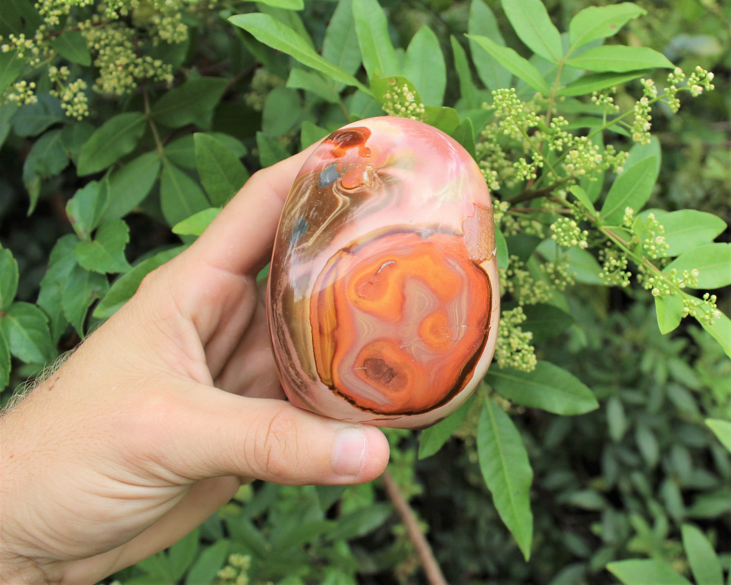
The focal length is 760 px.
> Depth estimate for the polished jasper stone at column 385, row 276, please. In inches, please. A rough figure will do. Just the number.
9
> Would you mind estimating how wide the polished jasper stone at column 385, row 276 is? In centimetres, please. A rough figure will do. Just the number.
7
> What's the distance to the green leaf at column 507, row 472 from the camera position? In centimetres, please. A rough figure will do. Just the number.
26
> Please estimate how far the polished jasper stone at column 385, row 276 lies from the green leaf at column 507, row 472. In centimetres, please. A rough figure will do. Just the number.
9
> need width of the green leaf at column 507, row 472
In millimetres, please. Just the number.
17
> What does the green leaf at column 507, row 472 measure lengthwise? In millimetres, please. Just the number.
57
